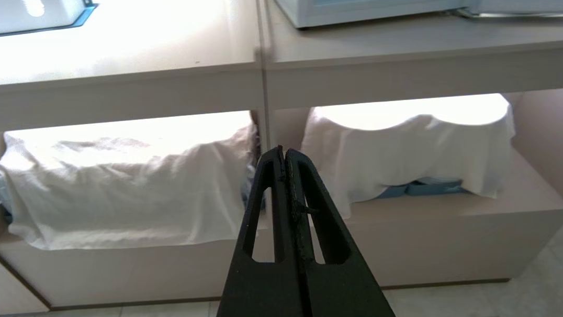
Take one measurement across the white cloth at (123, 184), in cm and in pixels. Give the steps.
Actual size ≈ 66.3 cm
Edge pixels: (10, 194), (245, 175)
Size in the image = sqrt((245 - 10)^2 + (194 - 175)^2) = 236 px
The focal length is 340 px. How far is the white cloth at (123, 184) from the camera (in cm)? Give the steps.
Depth = focal length * actual size / size in the image = 340 * 66.3 / 236 = 95.5 cm
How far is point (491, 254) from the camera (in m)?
1.070
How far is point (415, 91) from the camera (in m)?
0.659
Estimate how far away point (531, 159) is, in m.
1.042
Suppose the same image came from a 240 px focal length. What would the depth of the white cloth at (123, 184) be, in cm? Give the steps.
Depth = focal length * actual size / size in the image = 240 * 66.3 / 236 = 67.4 cm
